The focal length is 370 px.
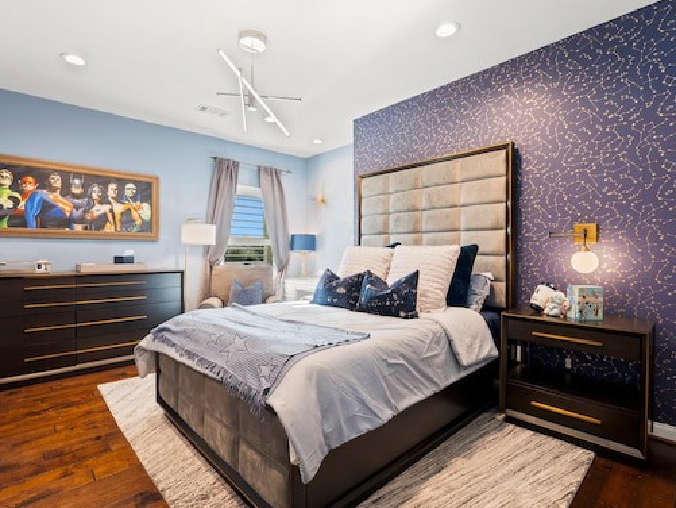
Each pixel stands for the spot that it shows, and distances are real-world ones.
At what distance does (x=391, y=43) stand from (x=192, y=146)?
2.95 meters

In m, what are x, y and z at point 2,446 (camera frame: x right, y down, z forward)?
(-1.98, 1.13, 2.19)

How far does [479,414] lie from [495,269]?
1.09 m

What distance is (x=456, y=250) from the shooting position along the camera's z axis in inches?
112

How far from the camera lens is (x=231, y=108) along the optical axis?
3.92 metres

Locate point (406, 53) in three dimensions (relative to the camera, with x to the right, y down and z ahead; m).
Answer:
(0.52, -1.53, 2.84)

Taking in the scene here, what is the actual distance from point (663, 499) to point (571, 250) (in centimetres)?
149

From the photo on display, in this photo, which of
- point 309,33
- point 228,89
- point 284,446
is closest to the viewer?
point 284,446

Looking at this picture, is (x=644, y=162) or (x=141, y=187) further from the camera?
(x=141, y=187)

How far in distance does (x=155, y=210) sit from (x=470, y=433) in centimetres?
391

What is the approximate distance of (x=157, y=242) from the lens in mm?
4385

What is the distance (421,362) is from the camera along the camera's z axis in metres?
2.03

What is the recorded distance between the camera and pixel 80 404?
2791 mm

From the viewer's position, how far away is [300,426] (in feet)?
4.57

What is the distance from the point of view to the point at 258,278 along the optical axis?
4.71m

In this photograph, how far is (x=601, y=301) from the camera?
228cm

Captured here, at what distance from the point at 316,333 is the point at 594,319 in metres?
1.68

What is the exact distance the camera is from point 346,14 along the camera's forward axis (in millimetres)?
2363

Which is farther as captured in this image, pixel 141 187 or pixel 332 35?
pixel 141 187

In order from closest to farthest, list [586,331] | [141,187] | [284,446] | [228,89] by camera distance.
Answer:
[284,446], [586,331], [228,89], [141,187]

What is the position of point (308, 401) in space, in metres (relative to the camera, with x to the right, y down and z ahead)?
(-0.12, 0.57, 1.45)

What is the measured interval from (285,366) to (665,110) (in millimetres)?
2689

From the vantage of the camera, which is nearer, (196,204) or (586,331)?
(586,331)
